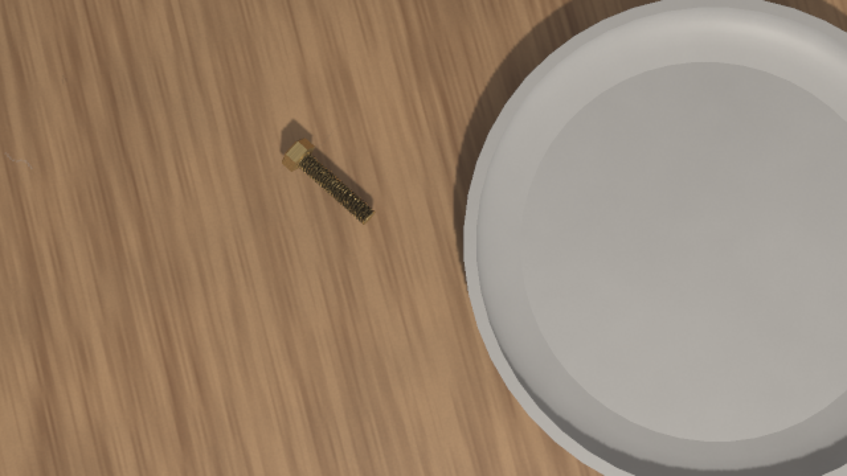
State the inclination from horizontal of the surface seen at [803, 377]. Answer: 0 degrees
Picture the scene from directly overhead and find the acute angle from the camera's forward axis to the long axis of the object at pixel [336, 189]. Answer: 51 degrees
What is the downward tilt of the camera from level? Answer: 83 degrees
